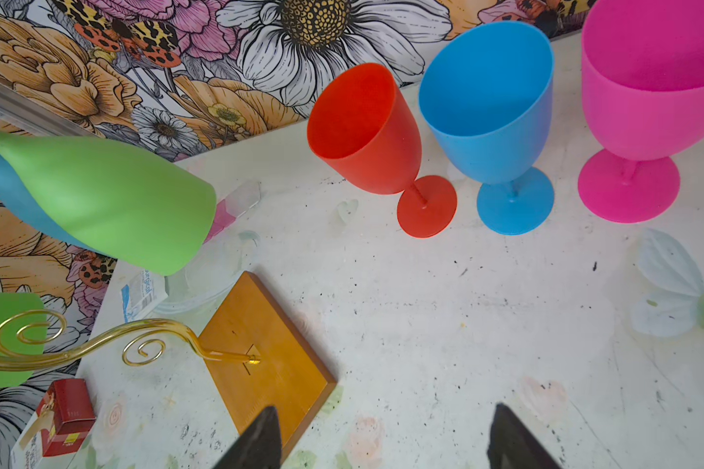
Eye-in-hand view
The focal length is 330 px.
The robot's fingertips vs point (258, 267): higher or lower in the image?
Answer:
In the image, the robot's fingertips appear lower than point (258, 267).
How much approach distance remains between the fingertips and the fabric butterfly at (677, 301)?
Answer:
14.5 centimeters along the approach axis.
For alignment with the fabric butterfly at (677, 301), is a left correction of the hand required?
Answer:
no
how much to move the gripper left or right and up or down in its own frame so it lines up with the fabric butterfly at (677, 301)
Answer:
Move 22.7 centimeters right and 7.0 centimeters down.
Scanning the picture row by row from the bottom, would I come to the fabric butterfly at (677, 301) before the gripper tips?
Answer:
No.
